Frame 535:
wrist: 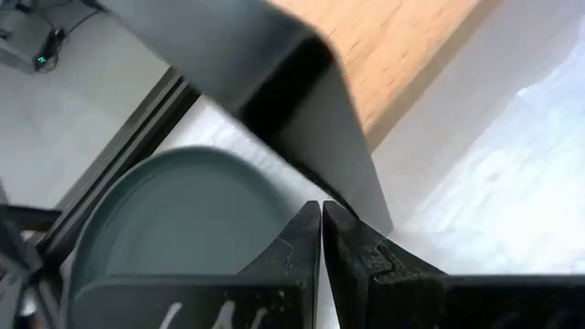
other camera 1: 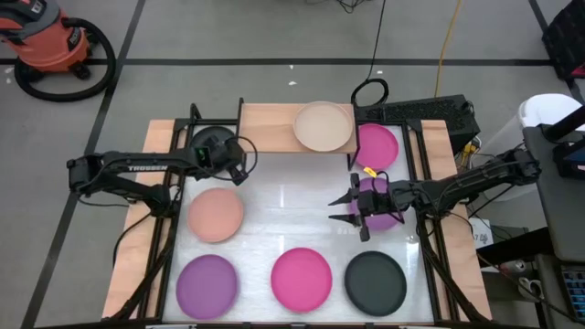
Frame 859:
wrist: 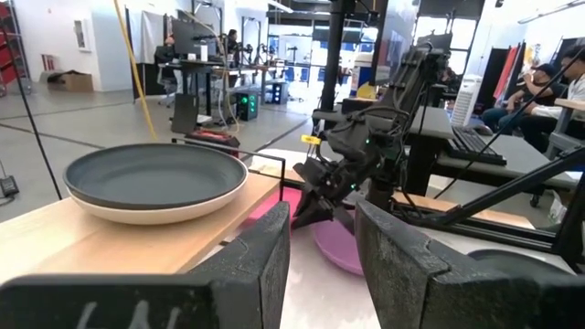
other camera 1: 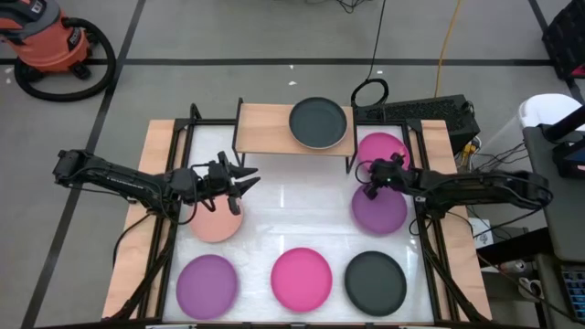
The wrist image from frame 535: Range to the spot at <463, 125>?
0.187 m

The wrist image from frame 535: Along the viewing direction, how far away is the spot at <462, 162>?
0.181 m

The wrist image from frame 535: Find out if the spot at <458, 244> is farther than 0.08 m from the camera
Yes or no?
yes

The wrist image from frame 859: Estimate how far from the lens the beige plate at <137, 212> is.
0.280 m

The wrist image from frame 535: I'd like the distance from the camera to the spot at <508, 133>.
0.177 m

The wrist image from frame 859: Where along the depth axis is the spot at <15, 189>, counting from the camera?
2.119 m

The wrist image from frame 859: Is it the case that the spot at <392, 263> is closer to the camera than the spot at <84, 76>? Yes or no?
yes

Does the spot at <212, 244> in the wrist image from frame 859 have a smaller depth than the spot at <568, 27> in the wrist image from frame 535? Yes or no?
no

